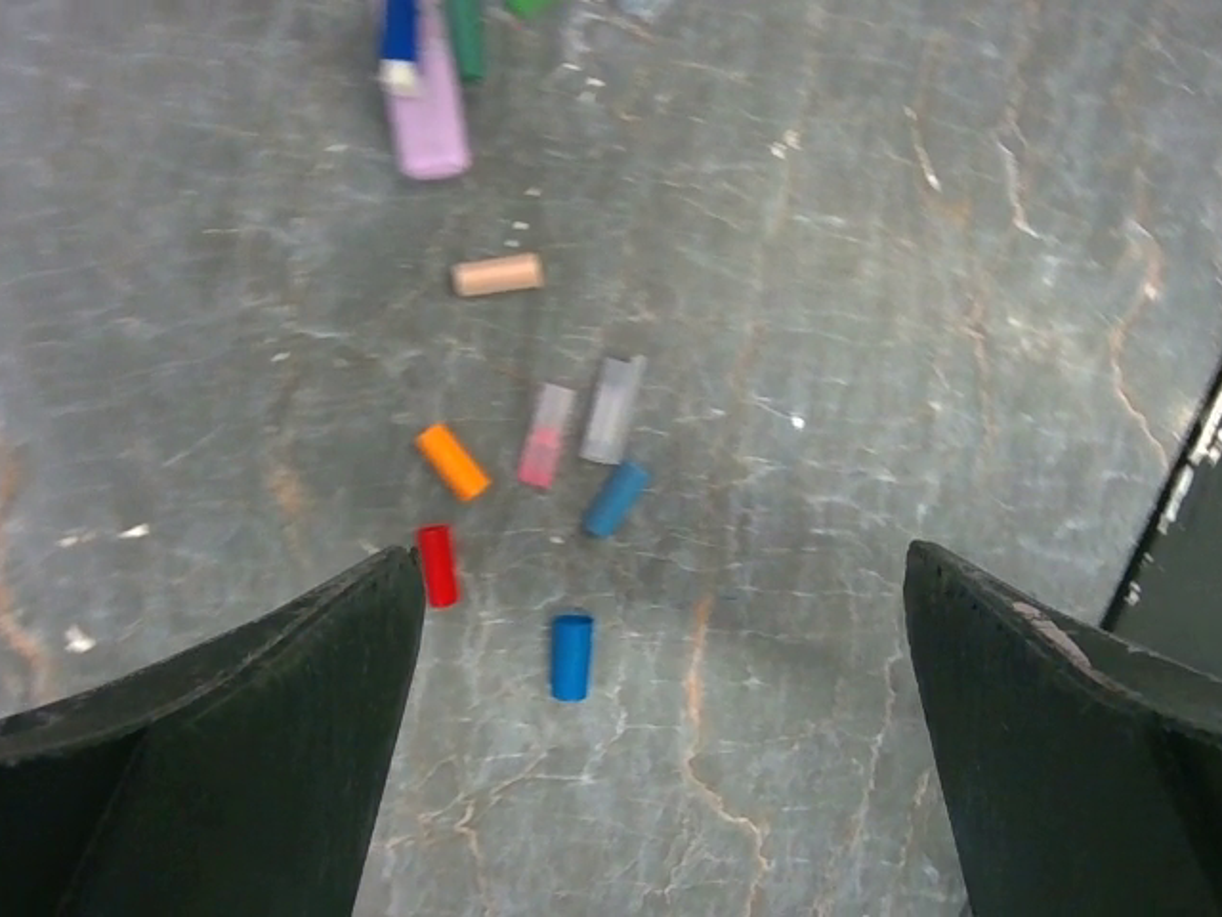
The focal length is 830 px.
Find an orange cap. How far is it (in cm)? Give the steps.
Pixel: (442, 449)
Opposite edges: (427, 431), (477, 493)
Apparent span = √((477 - 427)² + (493 - 431)²) = 80 px
Physical span ≈ 3.0 cm
Distance from the camera = focal length · physical span / apparent span = 830 · 3.0 / 80 = 31.1 cm
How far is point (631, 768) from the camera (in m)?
0.339
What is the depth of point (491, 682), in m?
0.329
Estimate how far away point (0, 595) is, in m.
0.304
